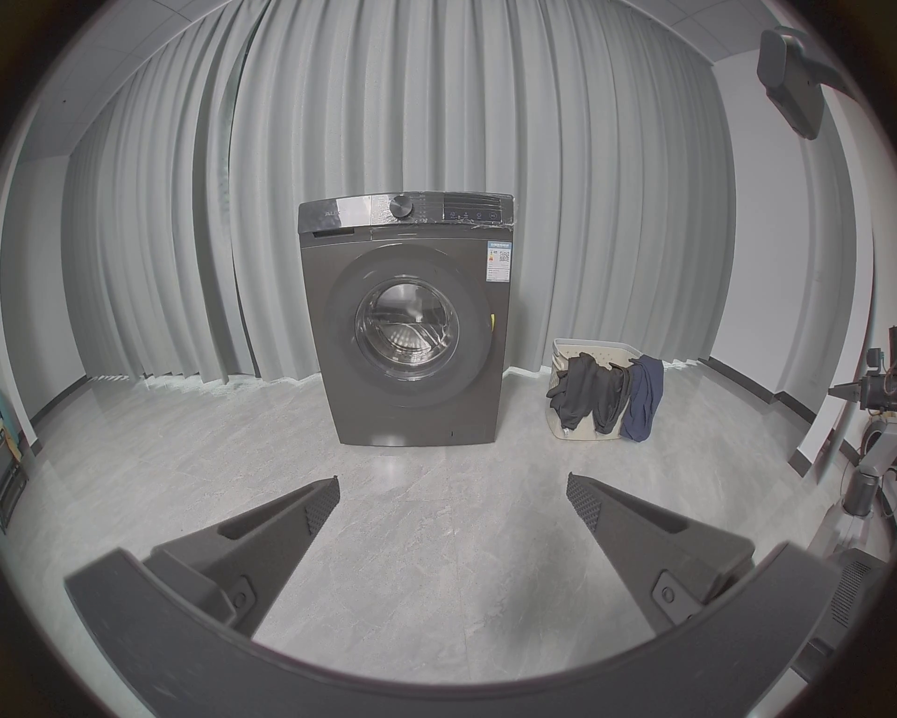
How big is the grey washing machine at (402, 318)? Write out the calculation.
Actual size: about 57.9 cm
Edges: (310, 318), (507, 318)
Size in the image = 507 - 310 = 197 px
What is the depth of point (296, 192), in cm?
92.0
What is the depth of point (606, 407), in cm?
75.6
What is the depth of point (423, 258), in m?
0.59
